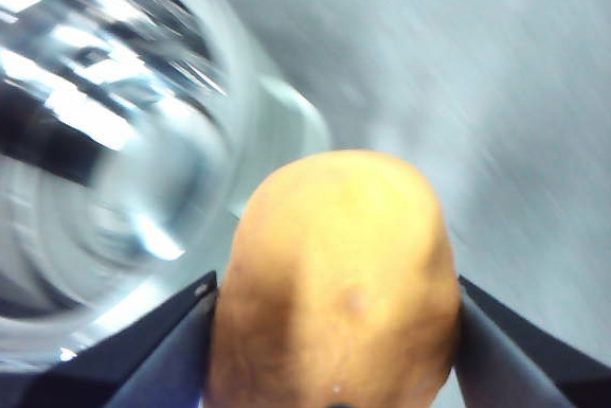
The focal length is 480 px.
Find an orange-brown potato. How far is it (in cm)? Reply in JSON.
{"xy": [339, 301], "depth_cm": 8.7}
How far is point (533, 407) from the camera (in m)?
0.084
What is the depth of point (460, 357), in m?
0.114
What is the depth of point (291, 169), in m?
0.110
